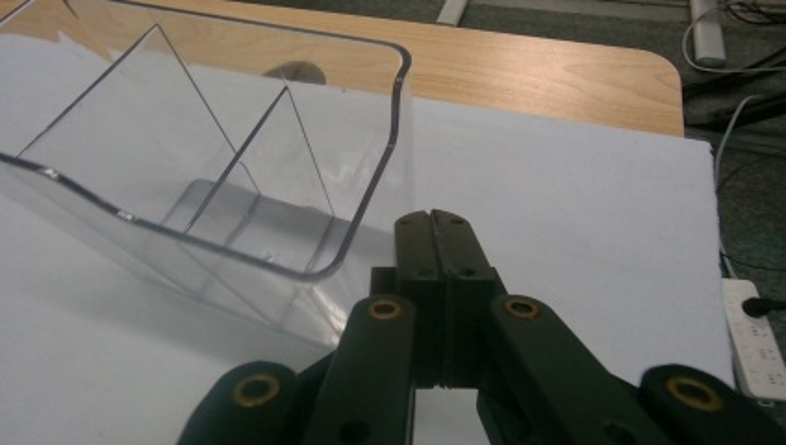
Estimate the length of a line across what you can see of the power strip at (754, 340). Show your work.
True size ~ 21.6 cm
Endpoints: (742, 280), (766, 399)
Size in the image = sqrt((766 - 742)**2 + (399 - 280)**2) = 121 px
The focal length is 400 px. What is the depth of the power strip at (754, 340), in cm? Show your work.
Depth = focal length * true size / size in the image = 400 * 21.6 / 121 = 71.4 cm
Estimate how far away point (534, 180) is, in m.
0.198
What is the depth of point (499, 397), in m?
0.070
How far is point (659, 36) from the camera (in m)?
1.183
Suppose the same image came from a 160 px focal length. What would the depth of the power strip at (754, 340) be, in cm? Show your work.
Depth = focal length * true size / size in the image = 160 * 21.6 / 121 = 28.6 cm
